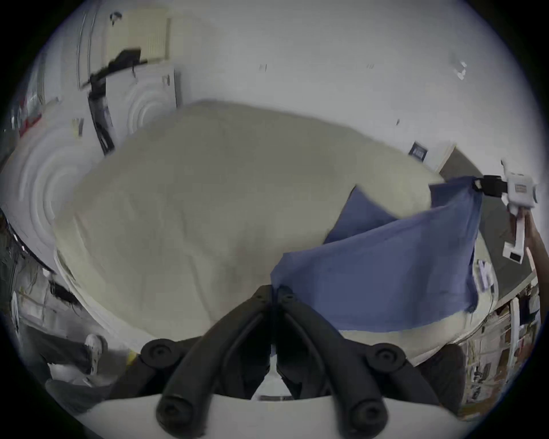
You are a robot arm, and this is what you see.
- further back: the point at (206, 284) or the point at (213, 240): point at (213, 240)
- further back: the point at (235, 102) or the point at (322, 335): point at (235, 102)
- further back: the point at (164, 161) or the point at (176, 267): point at (164, 161)
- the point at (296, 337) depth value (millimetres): 65
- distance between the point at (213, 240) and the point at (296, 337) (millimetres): 239
